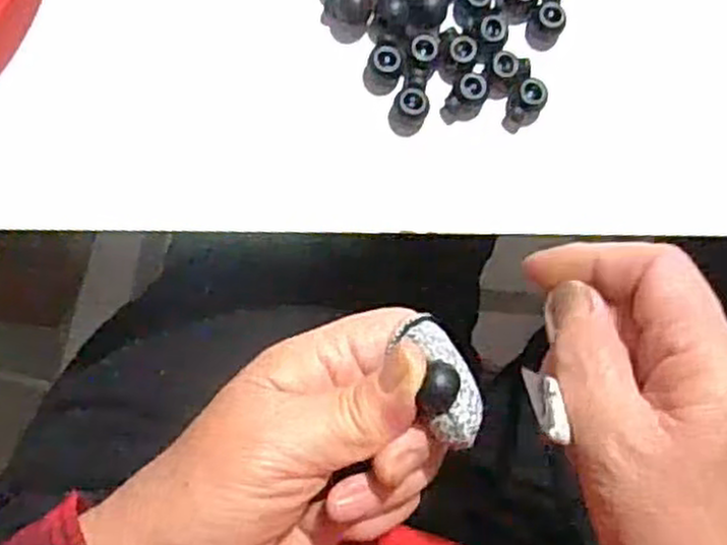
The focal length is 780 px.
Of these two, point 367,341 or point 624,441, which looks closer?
point 624,441

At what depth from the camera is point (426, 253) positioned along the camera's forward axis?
17.23 inches

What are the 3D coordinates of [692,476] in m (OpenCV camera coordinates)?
(0.096, 0.060, 0.221)

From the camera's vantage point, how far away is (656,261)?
0.251 m

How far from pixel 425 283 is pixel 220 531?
0.745 ft

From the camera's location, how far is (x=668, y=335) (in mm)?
237

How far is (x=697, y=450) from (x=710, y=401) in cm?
1.5

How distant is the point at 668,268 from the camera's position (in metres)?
0.249

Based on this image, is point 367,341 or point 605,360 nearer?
point 605,360

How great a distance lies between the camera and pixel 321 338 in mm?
264

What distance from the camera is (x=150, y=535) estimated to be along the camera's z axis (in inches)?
9.56

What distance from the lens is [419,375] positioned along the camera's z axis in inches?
9.40

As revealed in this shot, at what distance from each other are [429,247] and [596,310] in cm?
18.7

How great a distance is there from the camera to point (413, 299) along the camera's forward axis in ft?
1.444

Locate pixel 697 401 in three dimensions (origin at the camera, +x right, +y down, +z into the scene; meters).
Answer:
(0.099, 0.038, 0.225)

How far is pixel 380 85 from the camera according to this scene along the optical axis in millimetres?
337

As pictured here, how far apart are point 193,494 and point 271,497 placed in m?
0.024

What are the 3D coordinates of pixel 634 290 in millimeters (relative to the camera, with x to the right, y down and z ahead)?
(90, 6, 254)

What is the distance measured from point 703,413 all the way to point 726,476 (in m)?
0.020

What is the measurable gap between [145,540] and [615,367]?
0.156m
